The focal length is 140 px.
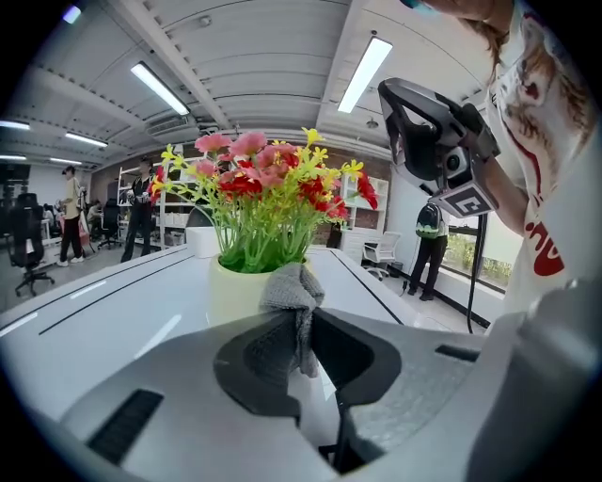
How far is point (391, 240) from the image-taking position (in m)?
2.391

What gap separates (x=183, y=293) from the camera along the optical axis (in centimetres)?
17.7

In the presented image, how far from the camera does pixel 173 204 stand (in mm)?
2255

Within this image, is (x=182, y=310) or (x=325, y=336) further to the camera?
(x=182, y=310)

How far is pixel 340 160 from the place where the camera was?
9.592ft

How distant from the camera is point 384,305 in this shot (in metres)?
0.214

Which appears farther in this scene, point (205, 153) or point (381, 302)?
point (205, 153)

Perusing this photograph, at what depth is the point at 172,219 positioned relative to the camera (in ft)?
7.261

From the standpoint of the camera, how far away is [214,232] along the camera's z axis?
34.4cm

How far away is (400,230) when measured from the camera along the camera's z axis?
2.779m

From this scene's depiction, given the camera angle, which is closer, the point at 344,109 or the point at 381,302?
the point at 381,302

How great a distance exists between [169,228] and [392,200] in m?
5.032

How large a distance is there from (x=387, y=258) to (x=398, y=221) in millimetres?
1089

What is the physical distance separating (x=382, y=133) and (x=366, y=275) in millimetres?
3532

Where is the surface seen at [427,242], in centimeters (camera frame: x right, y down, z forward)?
(178.5, 5.7, 165.5)

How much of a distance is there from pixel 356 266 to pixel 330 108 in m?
2.918

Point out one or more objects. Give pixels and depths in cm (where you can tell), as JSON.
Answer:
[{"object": "small grey cloth", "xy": [293, 299], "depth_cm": 8.8}, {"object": "pale yellow flower pot", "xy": [236, 290]}]

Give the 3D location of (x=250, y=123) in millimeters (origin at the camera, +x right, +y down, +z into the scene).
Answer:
(-1171, -2586, 2591)
